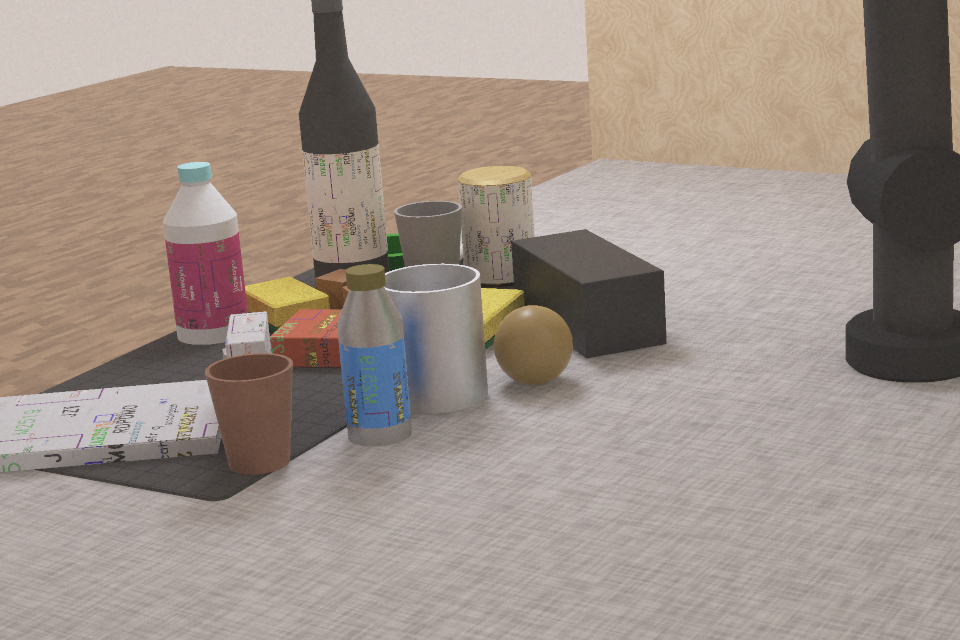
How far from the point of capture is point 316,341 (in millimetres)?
1534

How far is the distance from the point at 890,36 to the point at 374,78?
576.1 cm

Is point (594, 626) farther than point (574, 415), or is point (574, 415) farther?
point (574, 415)

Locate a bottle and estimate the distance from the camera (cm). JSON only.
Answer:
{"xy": [373, 361], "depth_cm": 133.3}

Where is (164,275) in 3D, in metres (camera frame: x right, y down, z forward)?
(-0.777, -0.110, 4.283)

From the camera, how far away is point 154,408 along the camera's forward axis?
1424 mm

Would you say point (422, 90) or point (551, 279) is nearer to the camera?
point (551, 279)

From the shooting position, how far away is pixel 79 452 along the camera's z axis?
1348 mm

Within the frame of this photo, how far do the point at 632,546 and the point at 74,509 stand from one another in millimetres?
417

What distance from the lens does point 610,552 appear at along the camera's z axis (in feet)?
3.739

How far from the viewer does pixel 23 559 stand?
119.4 centimetres

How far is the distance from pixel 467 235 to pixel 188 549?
2.080 feet

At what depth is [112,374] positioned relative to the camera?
1564 millimetres

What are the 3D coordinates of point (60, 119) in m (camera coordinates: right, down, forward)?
(-1.589, -0.760, 6.586)

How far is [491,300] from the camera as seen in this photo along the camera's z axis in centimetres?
161.0

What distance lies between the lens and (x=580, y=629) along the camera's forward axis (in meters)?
1.039

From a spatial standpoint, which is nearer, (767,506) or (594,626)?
(594,626)

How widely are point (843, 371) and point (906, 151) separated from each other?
19.4 cm
